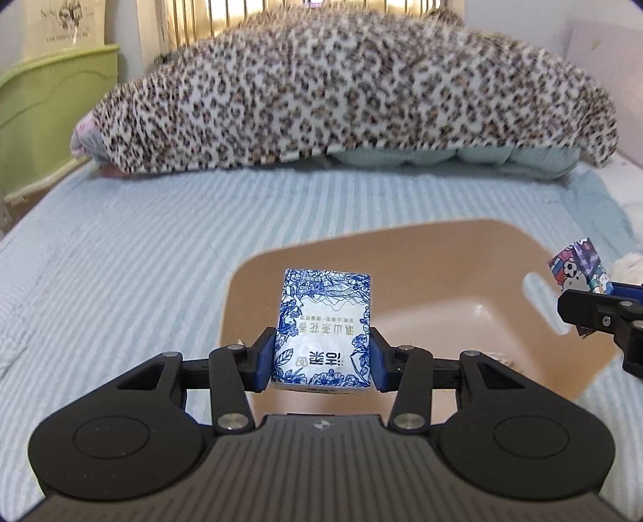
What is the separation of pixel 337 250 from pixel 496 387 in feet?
0.635

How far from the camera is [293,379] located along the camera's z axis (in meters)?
0.118

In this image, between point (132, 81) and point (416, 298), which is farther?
point (132, 81)

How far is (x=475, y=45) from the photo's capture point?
458 mm

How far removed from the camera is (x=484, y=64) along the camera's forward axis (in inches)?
17.74

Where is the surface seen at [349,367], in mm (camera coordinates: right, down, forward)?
(11, 45, 122)

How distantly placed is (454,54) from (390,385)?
641 millimetres

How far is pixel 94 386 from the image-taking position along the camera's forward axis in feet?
0.781

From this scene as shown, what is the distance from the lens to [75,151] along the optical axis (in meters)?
0.611

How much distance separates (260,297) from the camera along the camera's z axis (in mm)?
250

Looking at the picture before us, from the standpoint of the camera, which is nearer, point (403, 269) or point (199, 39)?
point (403, 269)

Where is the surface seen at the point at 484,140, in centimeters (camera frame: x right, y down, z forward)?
(34.4, -25.8, 53.6)

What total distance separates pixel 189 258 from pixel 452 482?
0.424 meters

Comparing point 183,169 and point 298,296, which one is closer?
point 298,296

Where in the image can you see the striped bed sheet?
(120,261)

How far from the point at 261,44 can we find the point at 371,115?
1.013 feet

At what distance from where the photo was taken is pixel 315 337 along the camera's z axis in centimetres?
12.7

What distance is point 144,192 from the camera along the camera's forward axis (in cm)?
58.6
